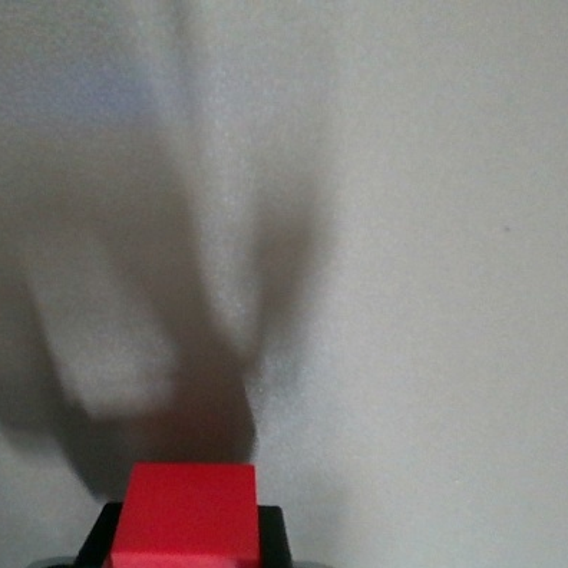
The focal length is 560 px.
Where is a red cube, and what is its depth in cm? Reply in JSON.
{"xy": [185, 552], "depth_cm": 13.0}
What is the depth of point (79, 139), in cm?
11.8
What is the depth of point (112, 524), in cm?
14.6
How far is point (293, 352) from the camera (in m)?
0.15
